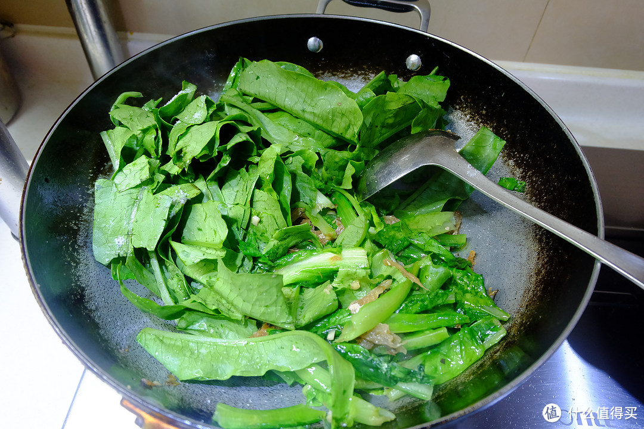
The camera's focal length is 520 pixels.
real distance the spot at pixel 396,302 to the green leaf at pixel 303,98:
15.0 cm
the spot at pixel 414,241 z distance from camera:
33.5 cm
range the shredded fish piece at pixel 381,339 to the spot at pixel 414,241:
7.8 cm
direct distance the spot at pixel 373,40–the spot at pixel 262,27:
8.3 cm
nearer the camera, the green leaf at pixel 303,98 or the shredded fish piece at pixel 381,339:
the shredded fish piece
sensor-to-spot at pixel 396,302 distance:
29.4 cm
